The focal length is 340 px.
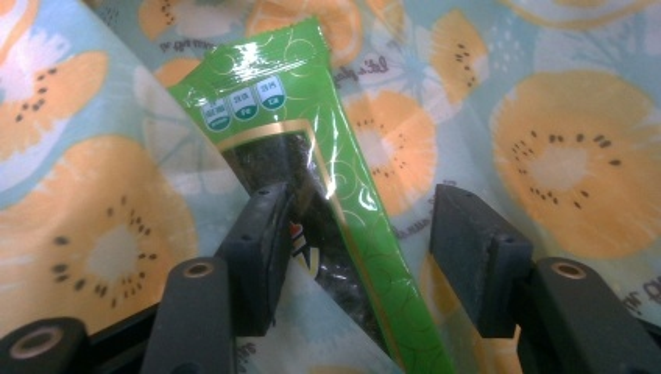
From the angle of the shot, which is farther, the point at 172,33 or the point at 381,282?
the point at 172,33

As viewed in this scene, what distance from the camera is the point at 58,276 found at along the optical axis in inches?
3.29

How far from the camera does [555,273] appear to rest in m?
0.07

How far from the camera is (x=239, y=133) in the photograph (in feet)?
0.41

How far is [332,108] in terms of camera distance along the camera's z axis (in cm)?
12.2

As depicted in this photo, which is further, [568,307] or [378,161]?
[378,161]

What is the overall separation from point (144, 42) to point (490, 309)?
0.16 m

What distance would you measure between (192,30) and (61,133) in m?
0.08

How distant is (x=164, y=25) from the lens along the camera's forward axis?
144mm

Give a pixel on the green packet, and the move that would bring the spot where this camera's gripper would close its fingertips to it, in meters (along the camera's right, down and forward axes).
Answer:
(312, 156), offset (-0.015, -0.017, 0.007)

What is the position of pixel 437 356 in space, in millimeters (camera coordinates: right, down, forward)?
(34, 54, 108)

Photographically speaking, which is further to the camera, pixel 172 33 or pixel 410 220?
pixel 172 33

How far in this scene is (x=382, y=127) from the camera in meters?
0.13

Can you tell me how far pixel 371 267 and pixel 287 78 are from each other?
0.07 metres

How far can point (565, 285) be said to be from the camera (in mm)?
61

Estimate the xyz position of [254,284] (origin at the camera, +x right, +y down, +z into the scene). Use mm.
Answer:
(-15, 20, 70)

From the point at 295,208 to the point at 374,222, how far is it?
2.8 cm

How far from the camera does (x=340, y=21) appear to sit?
0.433 ft
